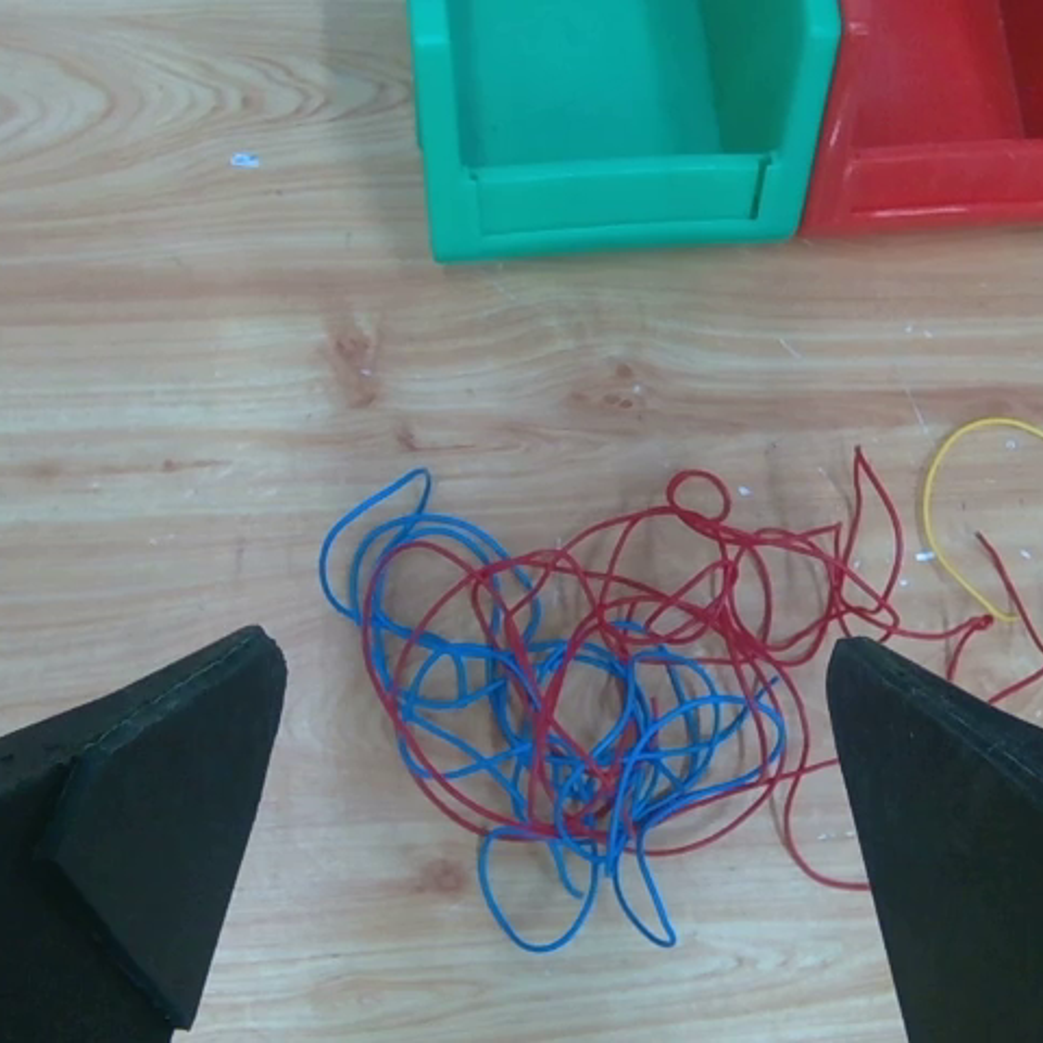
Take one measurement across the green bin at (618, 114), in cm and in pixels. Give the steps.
Actual size ≈ 12.0 cm
Opposite edges: (420, 130), (818, 130)
Size in the image = 818 - 420 = 398 px
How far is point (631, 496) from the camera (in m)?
0.321
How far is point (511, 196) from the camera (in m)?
0.284
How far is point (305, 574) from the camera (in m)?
0.303
